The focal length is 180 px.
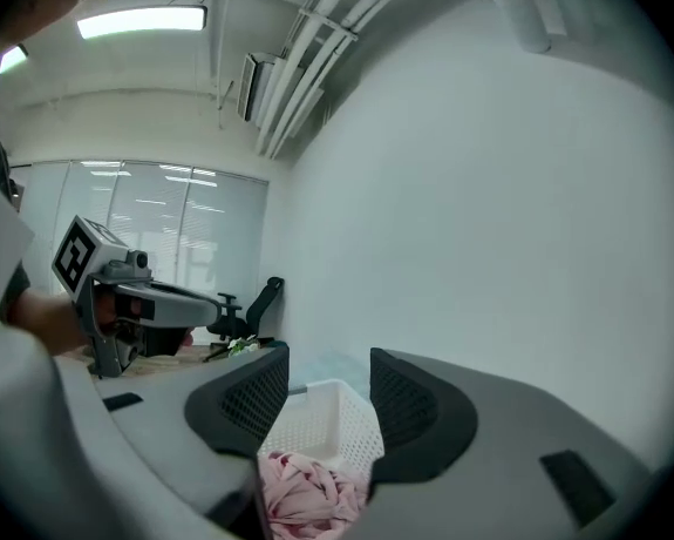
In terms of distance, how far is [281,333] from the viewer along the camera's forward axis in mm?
2002

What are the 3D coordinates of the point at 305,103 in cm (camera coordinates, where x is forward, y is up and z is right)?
(123.1, 152.9, -27.1)

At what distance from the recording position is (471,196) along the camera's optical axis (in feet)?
1.483

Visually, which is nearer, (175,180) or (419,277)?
(419,277)

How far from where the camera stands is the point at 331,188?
1219 mm

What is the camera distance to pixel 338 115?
1207mm

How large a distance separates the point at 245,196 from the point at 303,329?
1857 millimetres

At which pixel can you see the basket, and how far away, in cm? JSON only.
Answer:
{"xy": [329, 423], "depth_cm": 37.8}

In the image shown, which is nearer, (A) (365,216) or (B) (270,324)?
(A) (365,216)

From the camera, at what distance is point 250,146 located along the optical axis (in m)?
2.006

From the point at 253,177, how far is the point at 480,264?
101.41 inches

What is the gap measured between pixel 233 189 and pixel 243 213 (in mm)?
349

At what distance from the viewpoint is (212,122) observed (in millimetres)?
1671

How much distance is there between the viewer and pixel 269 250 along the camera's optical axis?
227.9 centimetres

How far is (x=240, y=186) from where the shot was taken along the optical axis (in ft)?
6.645

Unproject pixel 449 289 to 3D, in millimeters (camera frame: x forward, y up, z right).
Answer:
(518, -65, 358)

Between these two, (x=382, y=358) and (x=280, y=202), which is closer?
(x=382, y=358)

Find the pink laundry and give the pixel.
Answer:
(299, 498)

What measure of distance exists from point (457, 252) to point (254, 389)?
0.606m
